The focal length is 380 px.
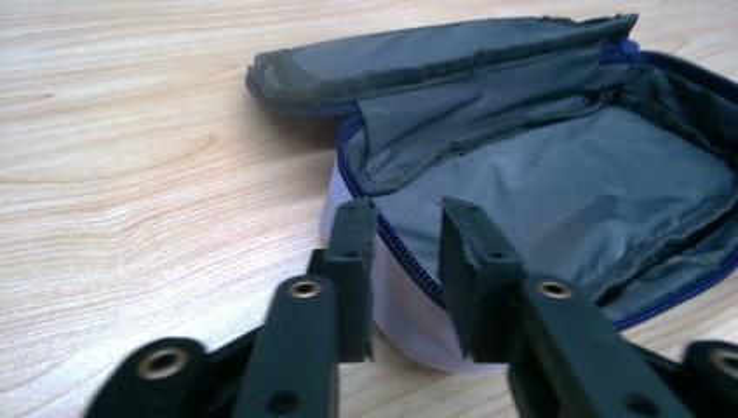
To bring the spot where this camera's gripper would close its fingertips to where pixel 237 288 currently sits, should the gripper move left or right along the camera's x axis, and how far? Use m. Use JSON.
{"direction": "left", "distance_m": 0.061}

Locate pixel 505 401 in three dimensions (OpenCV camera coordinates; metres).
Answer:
(0.049, 0.068, 0.131)

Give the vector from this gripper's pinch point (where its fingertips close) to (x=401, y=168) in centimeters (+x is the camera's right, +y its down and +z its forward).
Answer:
(0.6, -2.6, 7.1)

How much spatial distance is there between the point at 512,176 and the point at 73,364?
0.195m

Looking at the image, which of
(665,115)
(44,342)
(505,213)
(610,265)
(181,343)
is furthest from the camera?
(665,115)

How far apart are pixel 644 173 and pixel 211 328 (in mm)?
218

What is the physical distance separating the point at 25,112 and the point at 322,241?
17.2cm

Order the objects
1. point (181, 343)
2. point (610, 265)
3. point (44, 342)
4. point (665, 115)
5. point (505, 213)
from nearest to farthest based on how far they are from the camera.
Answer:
point (181, 343) → point (44, 342) → point (610, 265) → point (505, 213) → point (665, 115)

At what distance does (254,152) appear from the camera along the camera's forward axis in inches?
7.59

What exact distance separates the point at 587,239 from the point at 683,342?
5.4 centimetres

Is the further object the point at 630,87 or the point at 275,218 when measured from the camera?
the point at 630,87

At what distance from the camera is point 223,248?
0.157 m

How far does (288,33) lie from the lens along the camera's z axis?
10.43 inches

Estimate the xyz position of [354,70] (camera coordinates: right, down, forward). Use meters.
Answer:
(-0.006, -0.061, 0.168)

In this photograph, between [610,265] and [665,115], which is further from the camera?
[665,115]

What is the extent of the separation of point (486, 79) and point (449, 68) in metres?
0.024

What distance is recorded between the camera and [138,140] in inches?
7.45

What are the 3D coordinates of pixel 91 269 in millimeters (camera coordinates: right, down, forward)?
(-107, 24, 145)

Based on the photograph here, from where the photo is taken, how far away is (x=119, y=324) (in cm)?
13.4

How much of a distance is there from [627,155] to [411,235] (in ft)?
0.449

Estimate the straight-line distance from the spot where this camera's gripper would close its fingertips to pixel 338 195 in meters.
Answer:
0.027

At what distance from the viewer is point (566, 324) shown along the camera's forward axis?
6.0 cm

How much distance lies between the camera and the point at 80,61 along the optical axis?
0.732 ft

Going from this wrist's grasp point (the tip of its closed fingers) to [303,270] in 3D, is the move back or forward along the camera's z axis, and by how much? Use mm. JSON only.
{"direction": "forward", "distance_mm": 43}

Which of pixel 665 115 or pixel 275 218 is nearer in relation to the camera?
pixel 275 218

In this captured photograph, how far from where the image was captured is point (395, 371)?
134 mm

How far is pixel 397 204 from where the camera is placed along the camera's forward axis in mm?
170
